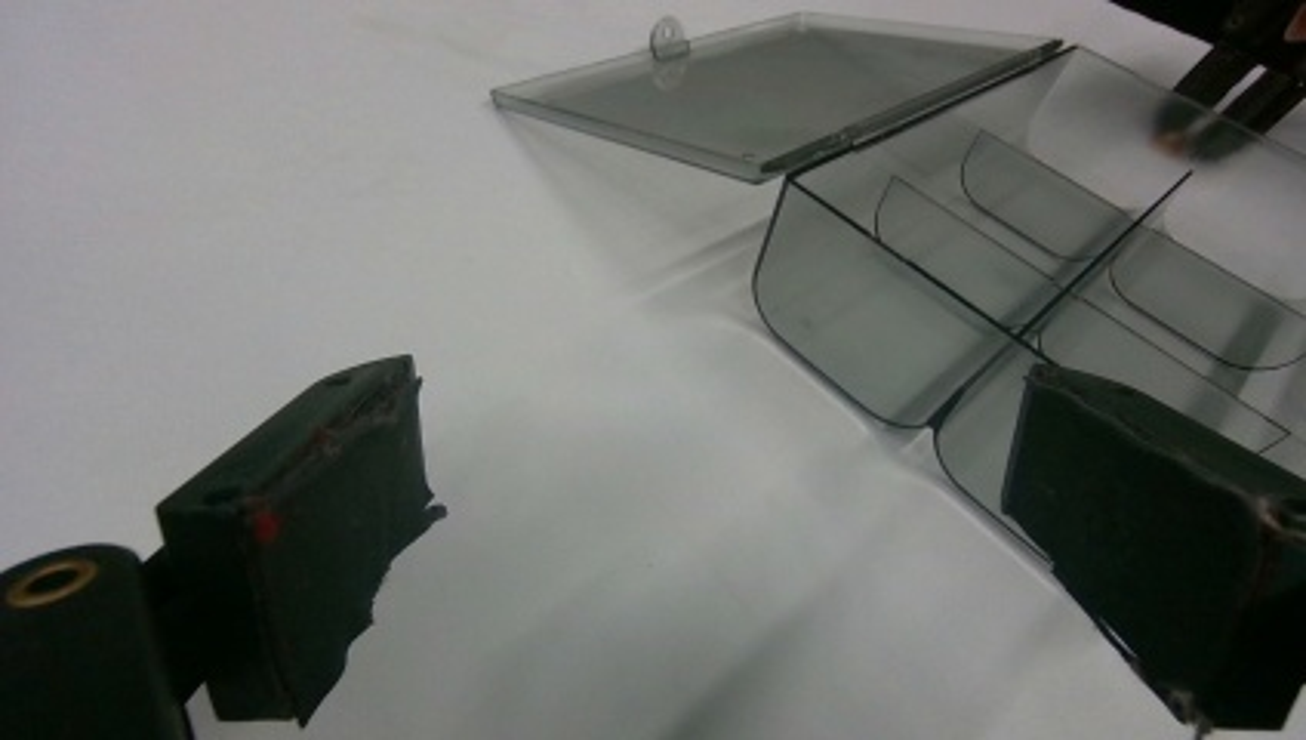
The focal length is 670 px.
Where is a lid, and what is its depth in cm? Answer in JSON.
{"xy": [740, 100], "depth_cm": 27.0}
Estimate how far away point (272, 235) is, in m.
0.18
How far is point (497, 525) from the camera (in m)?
0.14
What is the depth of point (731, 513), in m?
0.15
